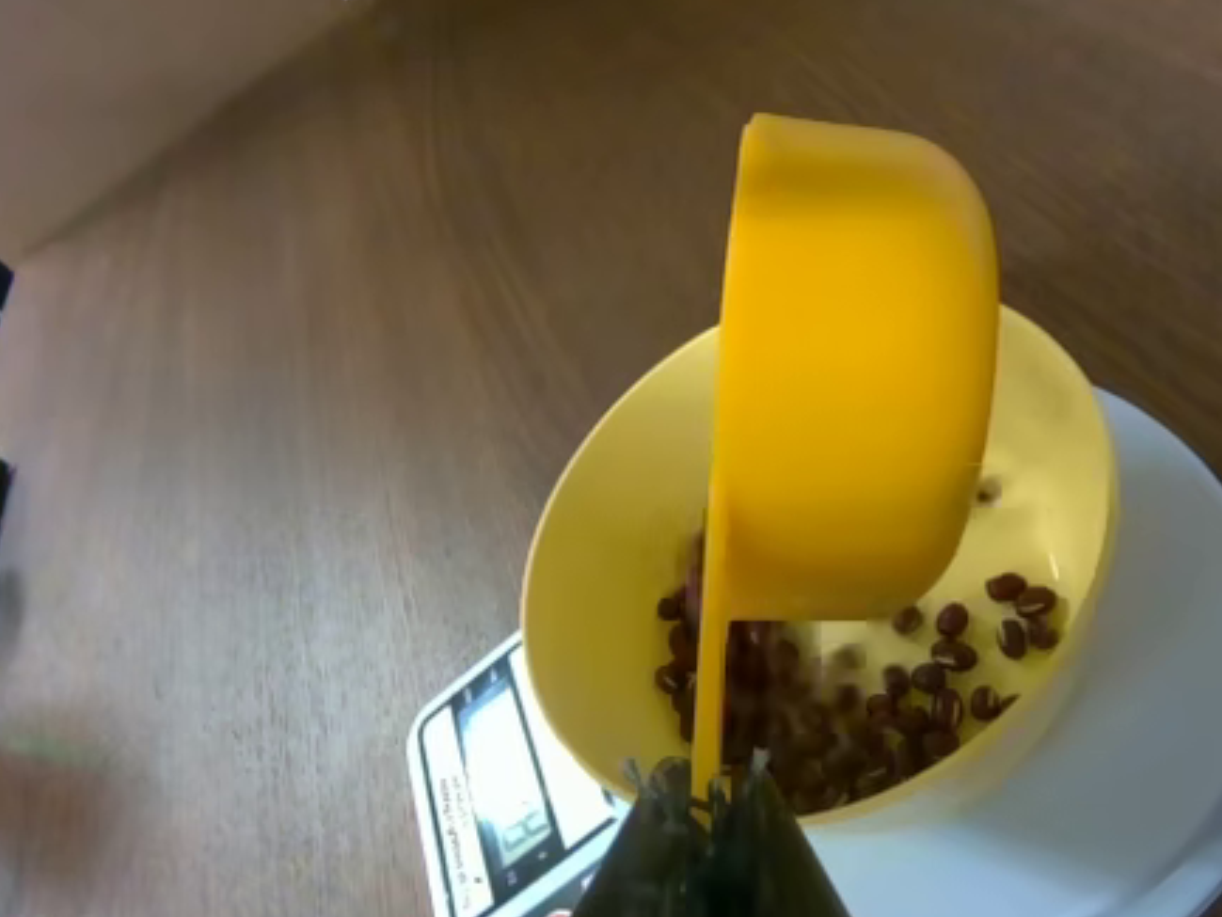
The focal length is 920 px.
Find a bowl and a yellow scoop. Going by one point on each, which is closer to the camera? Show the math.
Bowl: pixel (627, 500), depth ≈ 21.8 cm
Yellow scoop: pixel (859, 320), depth ≈ 10.9 cm
Comparison: 10.9 < 21.8
Answer: yellow scoop
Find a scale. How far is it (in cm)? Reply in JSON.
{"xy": [1042, 887], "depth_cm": 16.5}
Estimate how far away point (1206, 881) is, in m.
0.17
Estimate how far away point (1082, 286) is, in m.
0.29
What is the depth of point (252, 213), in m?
0.63
